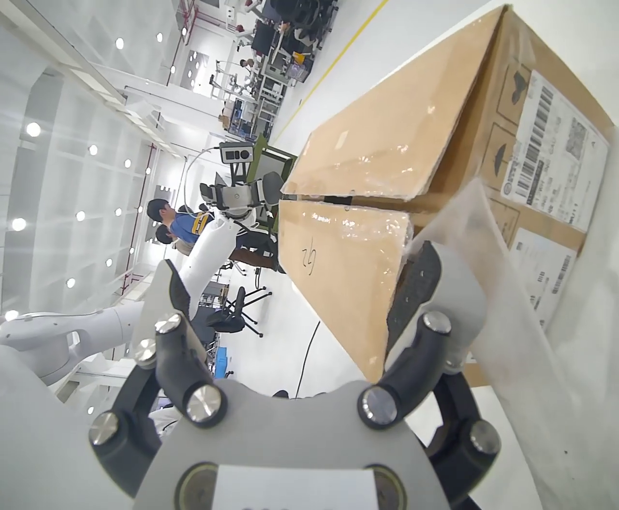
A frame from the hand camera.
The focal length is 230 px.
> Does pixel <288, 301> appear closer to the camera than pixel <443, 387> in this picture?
no
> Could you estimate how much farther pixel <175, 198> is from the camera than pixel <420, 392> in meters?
Close to 5.91 m.
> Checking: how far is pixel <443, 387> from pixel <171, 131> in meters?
Looks like 7.01 m.
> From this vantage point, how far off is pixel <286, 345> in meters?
It's roughly 2.28 m from the lens.
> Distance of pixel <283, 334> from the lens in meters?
Estimated at 2.40 m.
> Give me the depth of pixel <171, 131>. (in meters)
5.60 m.
